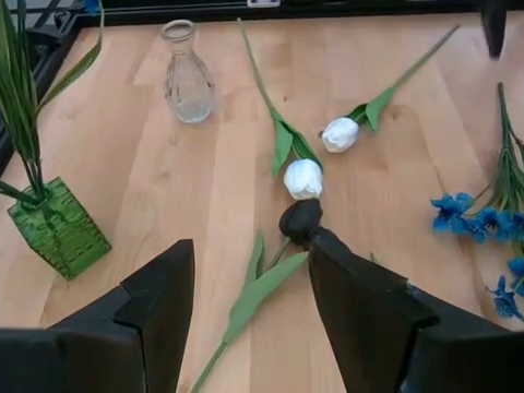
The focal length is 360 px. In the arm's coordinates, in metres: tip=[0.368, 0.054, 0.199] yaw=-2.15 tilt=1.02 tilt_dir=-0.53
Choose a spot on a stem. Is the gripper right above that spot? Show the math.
Stem: at (222, 347)
Going straight down, the gripper lands at: (257, 391)
Offset right in the picture ≈ -0.027 m
Offset up in the picture ≈ 0.032 m
Picture right, in the arm's axes = (cos(yaw), sin(yaw)) = (cos(-2.15), sin(-2.15)) = (-0.547, -0.837)
Picture up, in the arm's axes = (-sin(yaw), cos(yaw)) = (0.837, -0.547)
Move = offset right × picture right + offset up × picture up = -0.027 × (-0.547, -0.837) + 0.032 × (0.837, -0.547) = (0.042, 0.005) m
New position = tip + move = (0.368, 0.054) + (0.042, 0.005) = (0.410, 0.059) m
Distance to move = √(0.042² + 0.005²) = 0.042 m
Lined up (within 0.02 m)? 0.042 ≥ 0.02, so no
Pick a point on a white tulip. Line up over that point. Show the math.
White tulip: at (304, 173)
Going straight down, the gripper lands at: (257, 391)
Offset right in the picture ≈ 0.057 m
Offset up in the picture ≈ 0.183 m
Picture right, in the arm's axes = (cos(yaw), sin(yaw)) = (cos(-2.15), sin(-2.15)) = (-0.547, -0.837)
Picture up, in the arm's axes = (-sin(yaw), cos(yaw)) = (0.837, -0.547)
Move = offset right × picture right + offset up × picture up = 0.057 × (-0.547, -0.837) + 0.183 × (0.837, -0.547) = (0.122, -0.148) m
New position = tip + move = (0.368, 0.054) + (0.122, -0.148) = (0.490, -0.094) m
Distance to move = √(0.122² + (-0.148)²) = 0.192 m
Already lined up (within 0.02 m)? 0.192 ≥ 0.02, so no
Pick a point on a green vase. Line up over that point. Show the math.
Green vase: at (61, 234)
Going straight down, the gripper lands at: (257, 391)
Offset right in the picture ≈ -0.155 m
Offset up in the picture ≈ 0.108 m
Picture right, in the arm's axes = (cos(yaw), sin(yaw)) = (cos(-2.15), sin(-2.15)) = (-0.547, -0.837)
Picture up, in the arm's axes = (-sin(yaw), cos(yaw)) = (0.837, -0.547)
Move = offset right × picture right + offset up × picture up = -0.155 × (-0.547, -0.837) + 0.108 × (0.837, -0.547) = (0.175, 0.071) m
New position = tip + move = (0.368, 0.054) + (0.175, 0.071) = (0.543, 0.125) m
Distance to move = √(0.175² + 0.071²) = 0.189 m
Already lined up (within 0.02 m)? 0.189 ≥ 0.02, so no
